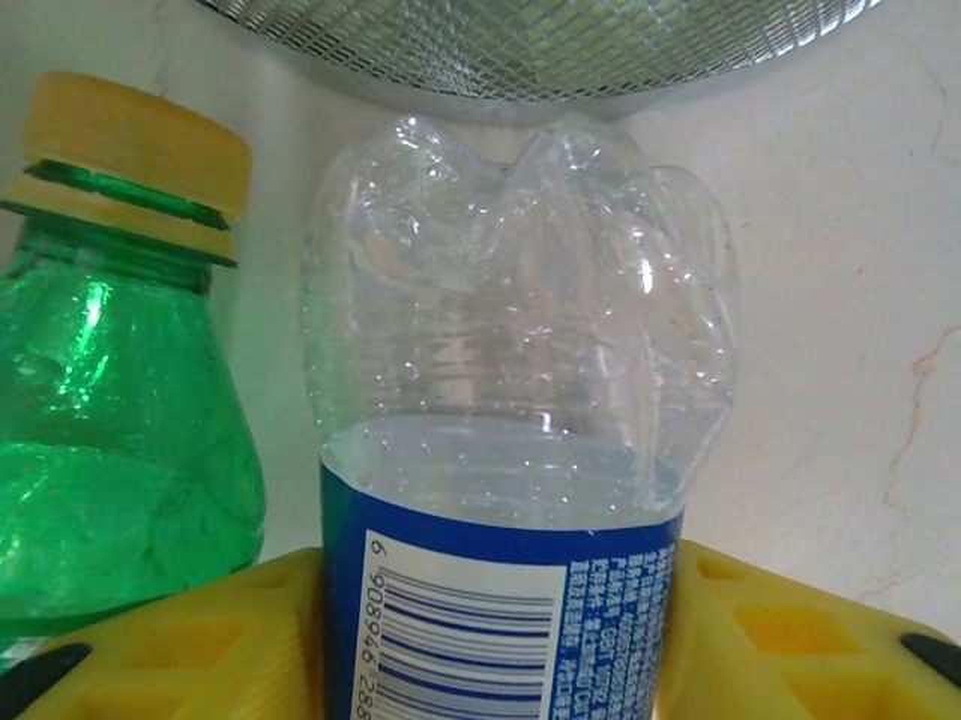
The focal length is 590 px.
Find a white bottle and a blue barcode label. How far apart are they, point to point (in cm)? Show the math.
White bottle: at (518, 353), depth ~ 8.4 cm
Blue barcode label: at (461, 621), depth ~ 6.9 cm
Gap in the image plane ~ 3.3 cm
Depth gap = 8.4 - 6.9 = 1.5 cm
Total distance = sqrt(gap in the image plane**2 + depth gap**2) = sqrt(3.3**2 + 1.5**2) = 3.6 cm
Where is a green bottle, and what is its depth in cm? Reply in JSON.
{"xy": [131, 483], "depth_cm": 7.9}
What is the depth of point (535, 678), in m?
0.07
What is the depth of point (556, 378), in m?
0.08
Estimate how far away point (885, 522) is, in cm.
12.1
